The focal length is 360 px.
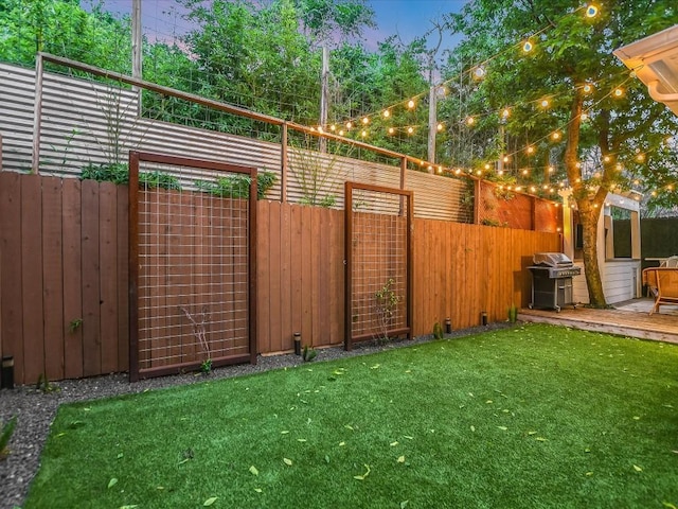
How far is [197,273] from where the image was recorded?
3365 mm

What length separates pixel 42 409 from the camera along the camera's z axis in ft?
7.82

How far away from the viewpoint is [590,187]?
667 centimetres

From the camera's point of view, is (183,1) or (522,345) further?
(183,1)

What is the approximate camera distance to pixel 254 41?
6.93 meters

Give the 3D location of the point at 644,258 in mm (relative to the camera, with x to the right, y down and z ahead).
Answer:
(8055, 98, 9391)

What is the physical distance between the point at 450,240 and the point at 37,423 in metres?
4.93

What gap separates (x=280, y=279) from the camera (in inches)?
152

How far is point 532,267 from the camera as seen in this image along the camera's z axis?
6418 millimetres

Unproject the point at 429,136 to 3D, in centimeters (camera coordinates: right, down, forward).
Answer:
(191, -250, 753)

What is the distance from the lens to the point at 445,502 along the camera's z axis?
156 centimetres

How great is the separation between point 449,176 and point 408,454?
5.83 m

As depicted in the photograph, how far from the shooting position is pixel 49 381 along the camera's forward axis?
2.77m

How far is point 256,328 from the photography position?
362 cm

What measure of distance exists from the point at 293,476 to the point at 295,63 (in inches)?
296

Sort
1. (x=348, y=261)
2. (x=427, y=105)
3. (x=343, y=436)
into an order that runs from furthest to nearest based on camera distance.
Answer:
(x=427, y=105) > (x=348, y=261) > (x=343, y=436)

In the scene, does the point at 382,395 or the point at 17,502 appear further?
the point at 382,395

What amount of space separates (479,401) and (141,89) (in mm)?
4713

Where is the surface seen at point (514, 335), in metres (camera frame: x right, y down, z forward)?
(2.47, 1.14, 5.03)

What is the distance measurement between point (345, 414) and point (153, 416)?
1.28 meters

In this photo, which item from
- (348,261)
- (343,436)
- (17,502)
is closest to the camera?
(17,502)

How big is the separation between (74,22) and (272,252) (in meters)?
5.00
